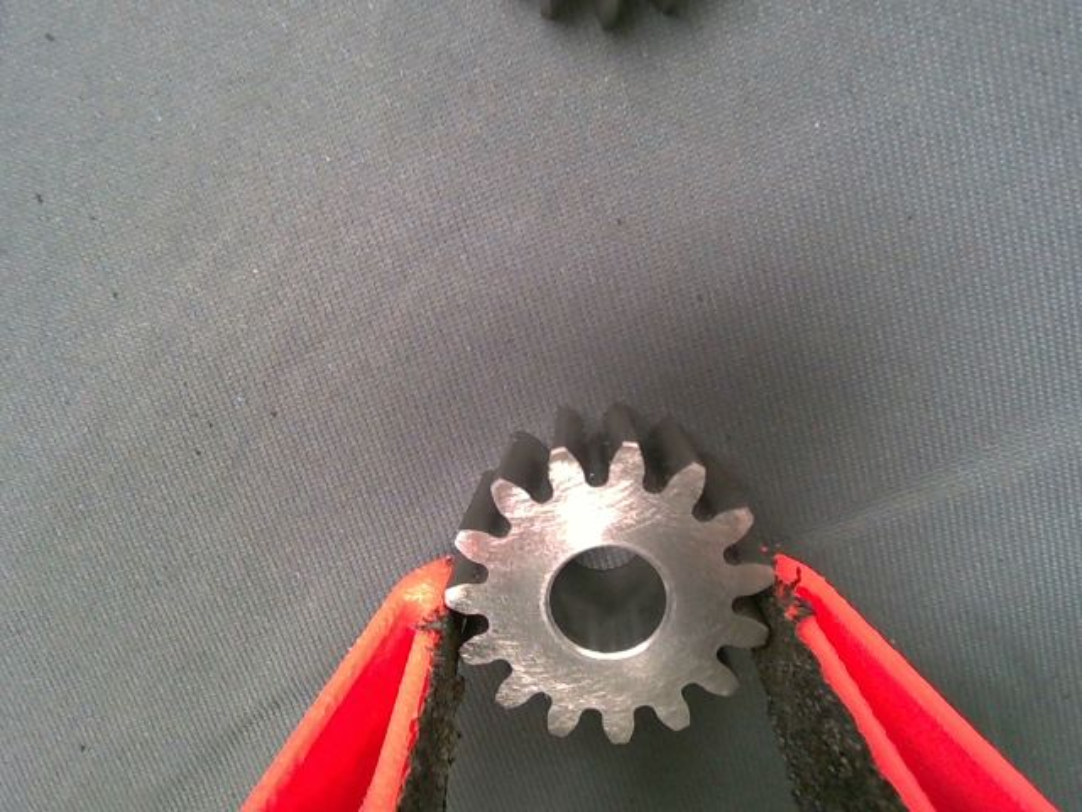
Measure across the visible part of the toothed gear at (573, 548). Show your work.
Real size ~ 3.7 cm
Endpoints: (502, 465), (688, 682)
Size in pixels = sqrt((688 - 502)**2 + (682 - 465)**2) = 286 px
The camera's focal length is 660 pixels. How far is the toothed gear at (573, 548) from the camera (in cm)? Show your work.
Distance = focal length * real size / size in pixels = 660 * 3.7 / 286 = 8.5 cm
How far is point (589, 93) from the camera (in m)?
0.094
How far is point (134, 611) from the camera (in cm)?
11.4
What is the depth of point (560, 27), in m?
0.092
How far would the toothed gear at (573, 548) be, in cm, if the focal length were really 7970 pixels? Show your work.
Distance = focal length * real size / size in pixels = 7970 * 3.7 / 286 = 103.1 cm
